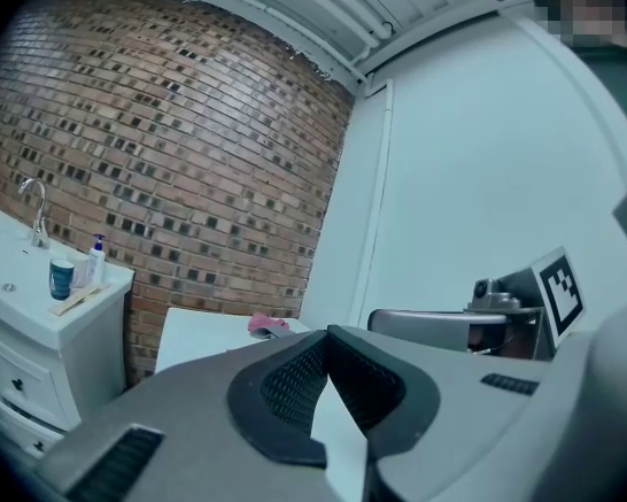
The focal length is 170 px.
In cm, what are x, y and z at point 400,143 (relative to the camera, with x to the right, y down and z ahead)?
(41.4, -52.7, 69.4)

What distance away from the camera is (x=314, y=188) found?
0.987m

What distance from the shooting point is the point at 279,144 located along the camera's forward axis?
2.767ft

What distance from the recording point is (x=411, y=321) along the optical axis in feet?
0.350

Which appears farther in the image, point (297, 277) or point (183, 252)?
point (297, 277)

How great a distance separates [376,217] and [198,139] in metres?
0.872

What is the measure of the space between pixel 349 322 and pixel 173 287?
75.4 cm

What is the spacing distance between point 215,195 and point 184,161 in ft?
0.684

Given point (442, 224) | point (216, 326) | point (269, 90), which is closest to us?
point (442, 224)

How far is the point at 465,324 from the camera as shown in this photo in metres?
0.085

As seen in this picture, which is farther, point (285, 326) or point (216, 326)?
point (285, 326)

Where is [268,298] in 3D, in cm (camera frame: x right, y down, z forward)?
(-23.8, 24.6, 88.1)

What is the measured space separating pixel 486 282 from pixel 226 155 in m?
0.949

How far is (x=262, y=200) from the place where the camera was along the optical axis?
82.9 centimetres

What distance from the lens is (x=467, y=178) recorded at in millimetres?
431

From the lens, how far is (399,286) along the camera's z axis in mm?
562

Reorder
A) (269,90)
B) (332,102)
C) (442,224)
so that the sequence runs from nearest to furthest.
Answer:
(442,224) < (269,90) < (332,102)

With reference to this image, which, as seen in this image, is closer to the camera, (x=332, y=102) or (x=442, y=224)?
(x=442, y=224)

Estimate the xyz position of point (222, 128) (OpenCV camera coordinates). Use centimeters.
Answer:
(-44.4, -58.0, 67.4)

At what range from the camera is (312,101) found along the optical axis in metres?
0.921

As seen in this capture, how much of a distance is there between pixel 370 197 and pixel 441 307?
56.5 centimetres

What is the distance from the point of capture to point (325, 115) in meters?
0.985

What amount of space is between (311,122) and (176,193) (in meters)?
0.861
